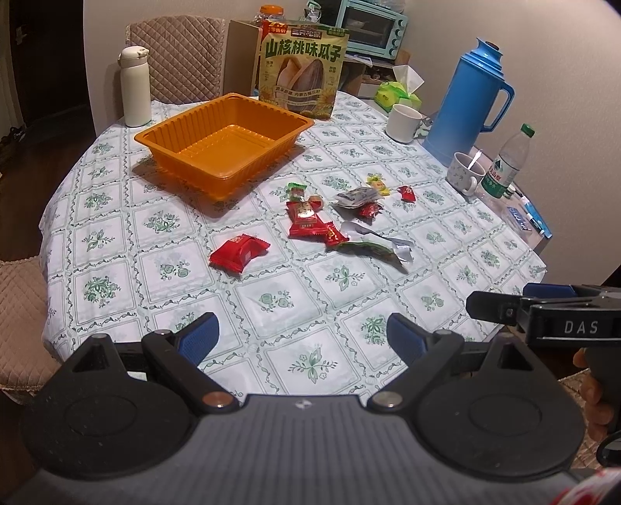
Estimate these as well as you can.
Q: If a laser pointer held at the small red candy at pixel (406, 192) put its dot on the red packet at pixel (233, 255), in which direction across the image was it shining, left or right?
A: left
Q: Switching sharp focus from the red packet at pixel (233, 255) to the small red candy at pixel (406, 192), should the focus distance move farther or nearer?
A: farther
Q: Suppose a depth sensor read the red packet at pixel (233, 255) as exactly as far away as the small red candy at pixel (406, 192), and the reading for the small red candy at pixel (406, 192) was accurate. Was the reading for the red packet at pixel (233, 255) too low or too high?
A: too high
